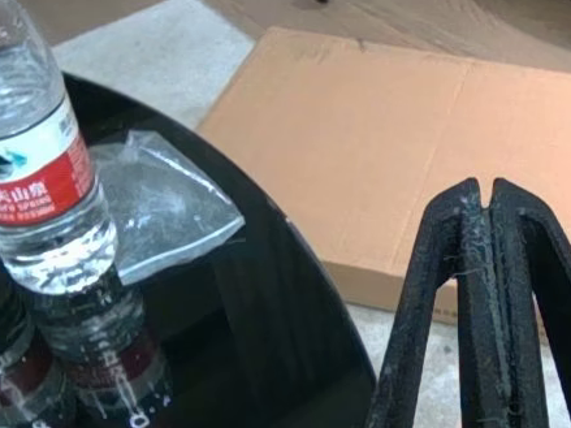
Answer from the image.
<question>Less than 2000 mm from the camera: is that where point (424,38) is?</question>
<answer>yes</answer>
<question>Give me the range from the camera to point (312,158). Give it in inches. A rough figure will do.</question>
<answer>46 in</answer>
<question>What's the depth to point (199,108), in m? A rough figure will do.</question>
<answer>1.43 m</answer>
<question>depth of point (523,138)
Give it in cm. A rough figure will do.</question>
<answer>115 cm</answer>
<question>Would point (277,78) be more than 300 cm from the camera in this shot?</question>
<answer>no</answer>
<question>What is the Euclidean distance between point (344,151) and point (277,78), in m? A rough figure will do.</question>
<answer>0.20 m</answer>
